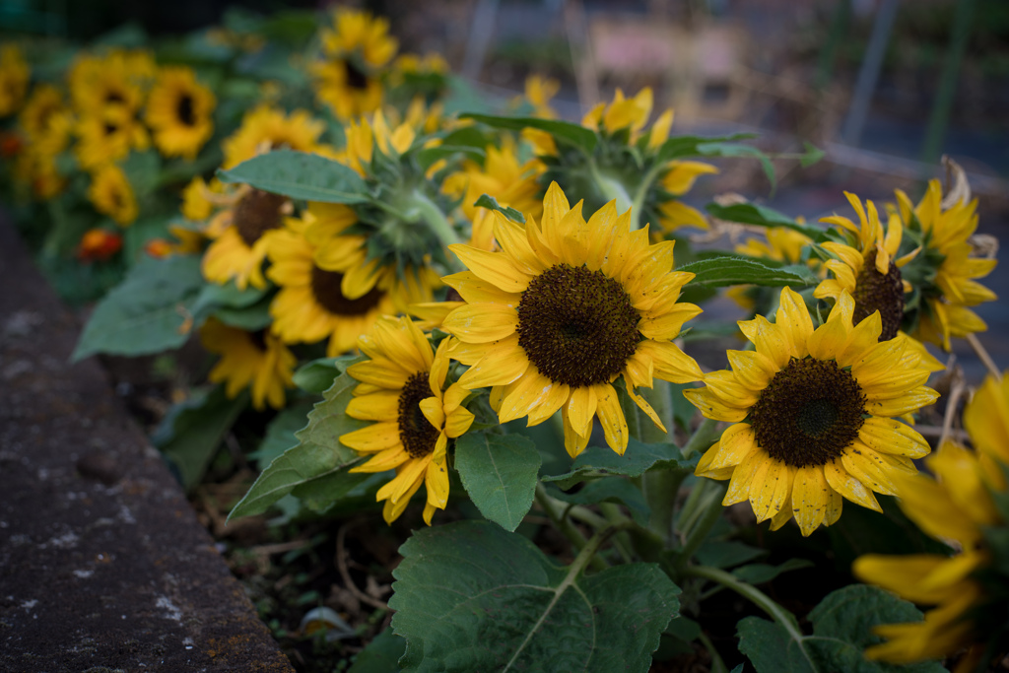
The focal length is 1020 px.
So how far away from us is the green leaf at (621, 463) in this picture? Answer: 51.1 cm.
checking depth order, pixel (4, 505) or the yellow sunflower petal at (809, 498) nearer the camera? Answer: The yellow sunflower petal at (809, 498).
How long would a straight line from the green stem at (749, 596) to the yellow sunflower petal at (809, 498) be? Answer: 9.7 cm.
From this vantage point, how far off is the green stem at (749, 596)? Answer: 58.2 cm.
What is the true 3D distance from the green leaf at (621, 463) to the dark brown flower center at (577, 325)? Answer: 7.3 cm.
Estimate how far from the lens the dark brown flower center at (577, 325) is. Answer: 51.1 cm.
